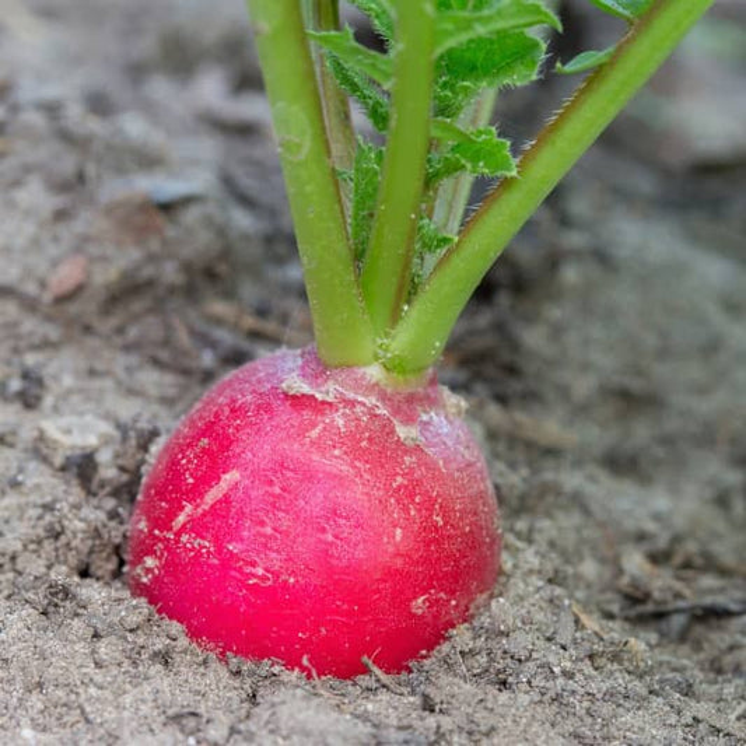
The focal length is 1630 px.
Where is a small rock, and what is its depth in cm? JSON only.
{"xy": [73, 437], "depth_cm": 15.5}
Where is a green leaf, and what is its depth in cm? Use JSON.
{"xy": [364, 195], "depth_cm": 13.5}
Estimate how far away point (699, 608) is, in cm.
15.9
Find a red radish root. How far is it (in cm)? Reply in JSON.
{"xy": [317, 517], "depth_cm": 13.2}
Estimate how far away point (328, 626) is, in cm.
13.2
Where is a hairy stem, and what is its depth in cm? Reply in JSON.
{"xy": [463, 181], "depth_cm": 14.4}
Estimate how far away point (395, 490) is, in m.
0.133
